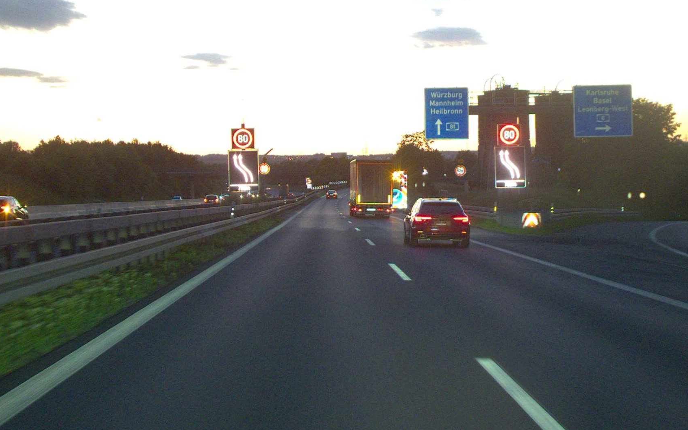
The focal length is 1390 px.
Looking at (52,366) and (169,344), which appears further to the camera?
(169,344)

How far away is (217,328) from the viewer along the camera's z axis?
15.7 metres

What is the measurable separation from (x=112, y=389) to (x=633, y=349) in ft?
18.0

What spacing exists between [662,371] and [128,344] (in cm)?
528

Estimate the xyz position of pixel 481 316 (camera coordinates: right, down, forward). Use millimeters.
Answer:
(1707, 1255, 17278)

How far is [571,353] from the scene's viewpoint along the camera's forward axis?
13439mm

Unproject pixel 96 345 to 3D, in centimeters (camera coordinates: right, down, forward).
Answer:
(-243, 128, 1367)

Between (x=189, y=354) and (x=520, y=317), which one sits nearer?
(x=189, y=354)

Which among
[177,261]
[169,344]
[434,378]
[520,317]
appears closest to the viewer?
[434,378]

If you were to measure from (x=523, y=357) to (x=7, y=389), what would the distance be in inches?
191

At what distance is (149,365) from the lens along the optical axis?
12.4 meters

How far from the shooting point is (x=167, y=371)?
470 inches

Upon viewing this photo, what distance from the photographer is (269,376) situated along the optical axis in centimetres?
1161

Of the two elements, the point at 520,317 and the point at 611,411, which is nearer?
the point at 611,411

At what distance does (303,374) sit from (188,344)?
2.58 meters

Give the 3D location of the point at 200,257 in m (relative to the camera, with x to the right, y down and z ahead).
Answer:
(-3.17, 0.93, 30.77)

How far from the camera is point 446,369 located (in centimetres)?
1206

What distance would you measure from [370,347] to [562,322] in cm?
377

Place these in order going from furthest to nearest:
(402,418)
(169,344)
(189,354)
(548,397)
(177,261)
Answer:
(177,261) > (169,344) > (189,354) > (548,397) > (402,418)

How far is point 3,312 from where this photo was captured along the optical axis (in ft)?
46.9

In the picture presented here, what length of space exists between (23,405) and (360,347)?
458 centimetres

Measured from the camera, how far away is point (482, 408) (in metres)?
9.93

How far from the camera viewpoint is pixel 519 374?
11.7m
